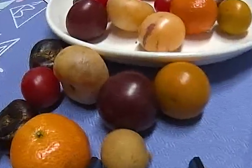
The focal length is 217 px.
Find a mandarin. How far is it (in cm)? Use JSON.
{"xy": [49, 152], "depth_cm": 9.5}
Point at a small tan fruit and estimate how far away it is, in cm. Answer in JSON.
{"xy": [125, 154], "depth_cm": 11.3}
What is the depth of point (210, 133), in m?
0.143
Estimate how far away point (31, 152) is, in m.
0.094
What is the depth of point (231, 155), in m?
0.132
